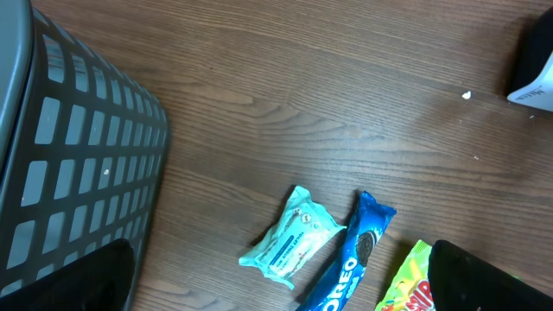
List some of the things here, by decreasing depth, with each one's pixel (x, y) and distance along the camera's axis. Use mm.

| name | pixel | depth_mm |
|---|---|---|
| teal tissue packet | [304, 225] | 353 |
| green candy bag | [409, 289] | 350 |
| blue Oreo packet | [371, 219] | 347 |
| gray plastic basket | [83, 144] | 202 |

